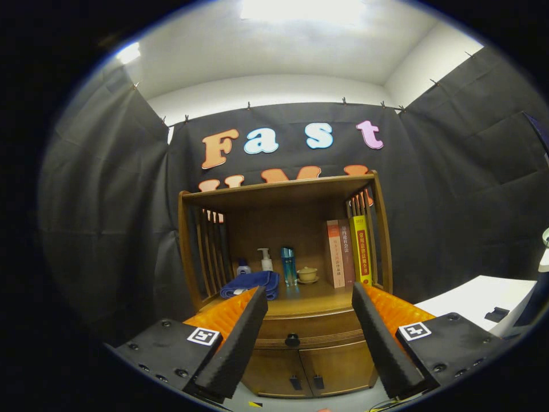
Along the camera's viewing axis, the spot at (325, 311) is 40.4cm out.
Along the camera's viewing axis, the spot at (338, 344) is 33.8cm out.
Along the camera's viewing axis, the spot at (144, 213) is 102.7cm out.
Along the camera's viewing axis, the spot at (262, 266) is 75.3cm out.
